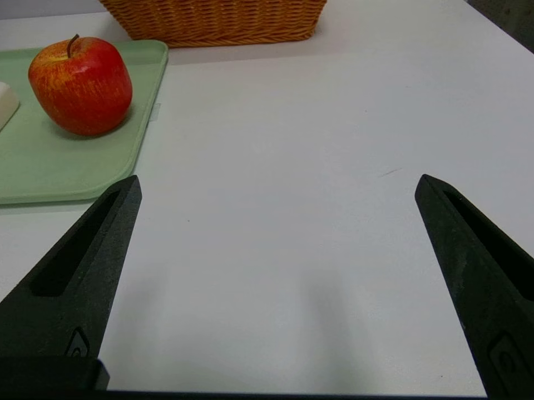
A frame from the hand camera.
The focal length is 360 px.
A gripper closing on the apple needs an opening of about 74 mm.
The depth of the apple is 275 mm.
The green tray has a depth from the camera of 302 mm.
